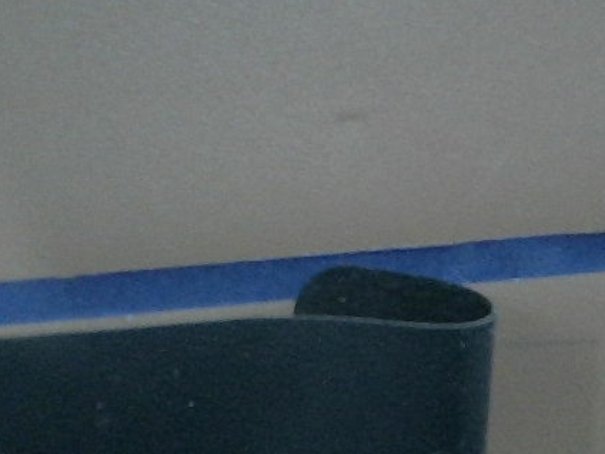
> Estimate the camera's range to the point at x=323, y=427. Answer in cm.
14.5
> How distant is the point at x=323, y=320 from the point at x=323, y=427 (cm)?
2.4
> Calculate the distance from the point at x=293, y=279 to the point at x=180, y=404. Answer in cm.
3.6
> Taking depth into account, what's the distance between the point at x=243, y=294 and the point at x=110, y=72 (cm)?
5.7
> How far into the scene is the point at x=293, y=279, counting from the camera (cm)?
15.3
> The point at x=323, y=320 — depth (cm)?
14.0
